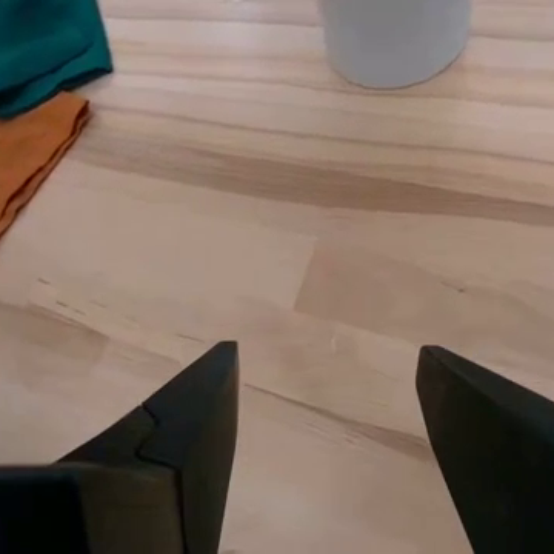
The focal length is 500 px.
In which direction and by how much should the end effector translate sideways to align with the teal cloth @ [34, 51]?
Should be 21.1cm to the left.
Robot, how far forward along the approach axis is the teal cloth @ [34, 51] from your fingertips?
Close to 35.9cm.
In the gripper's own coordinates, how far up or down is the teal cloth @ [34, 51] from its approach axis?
Nudge it 9.1cm up.
